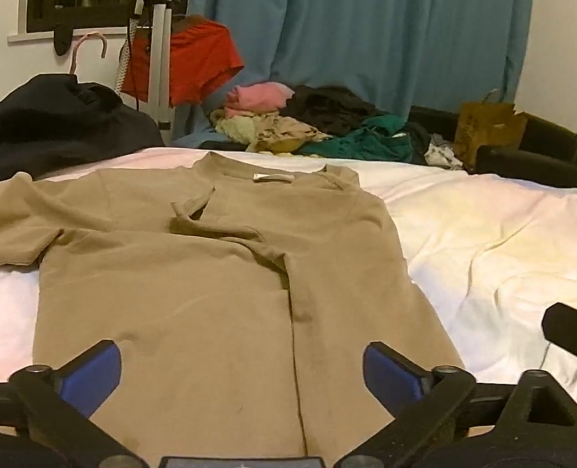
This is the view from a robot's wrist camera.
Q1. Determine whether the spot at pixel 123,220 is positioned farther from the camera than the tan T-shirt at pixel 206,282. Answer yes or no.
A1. yes

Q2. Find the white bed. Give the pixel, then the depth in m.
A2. 516,244, 0.57 m

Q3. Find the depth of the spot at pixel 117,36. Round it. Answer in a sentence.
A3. In camera coordinates, the spot at pixel 117,36 has a depth of 1.40 m.

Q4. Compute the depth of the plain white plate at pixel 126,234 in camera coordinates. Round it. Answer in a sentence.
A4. I'd need a view that shows the plain white plate, and this one doesn't.

